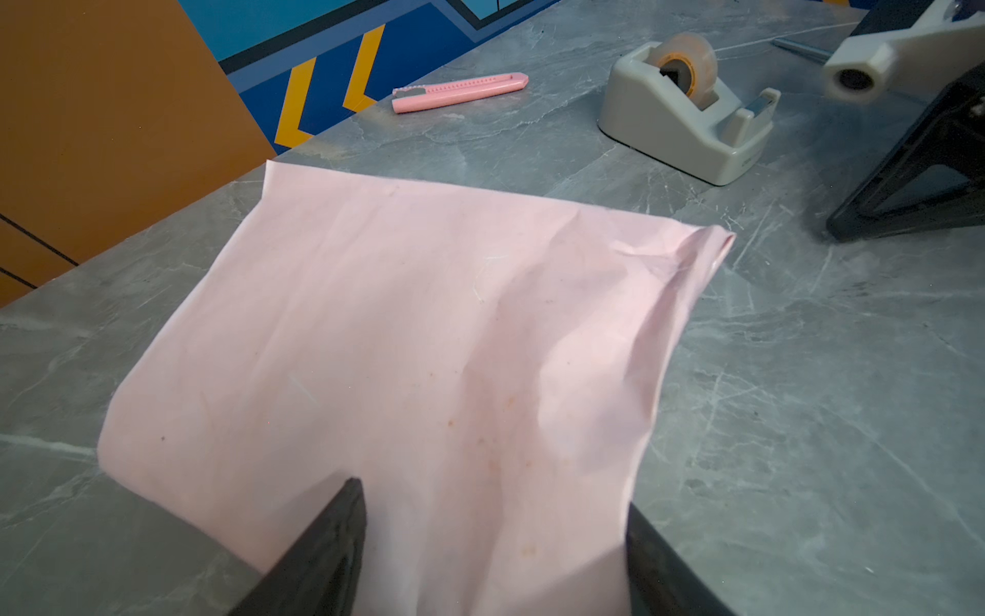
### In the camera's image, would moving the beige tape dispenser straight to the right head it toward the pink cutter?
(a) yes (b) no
b

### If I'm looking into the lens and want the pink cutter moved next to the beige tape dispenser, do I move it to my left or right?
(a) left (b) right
a

